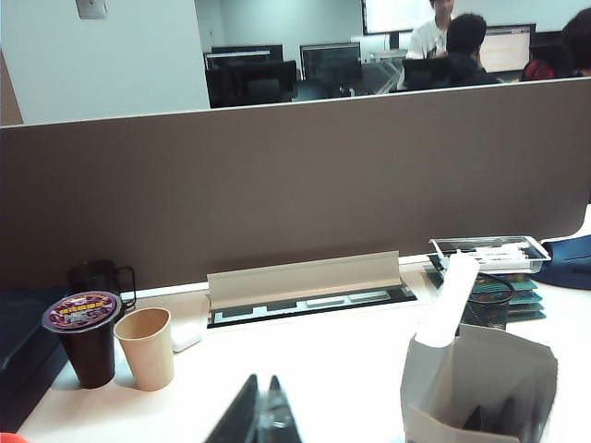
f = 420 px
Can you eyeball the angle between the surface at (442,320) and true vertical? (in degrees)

87

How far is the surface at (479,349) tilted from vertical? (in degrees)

10

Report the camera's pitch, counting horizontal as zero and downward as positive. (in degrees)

22

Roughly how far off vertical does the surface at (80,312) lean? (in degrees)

81

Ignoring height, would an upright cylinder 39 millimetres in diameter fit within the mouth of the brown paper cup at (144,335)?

yes

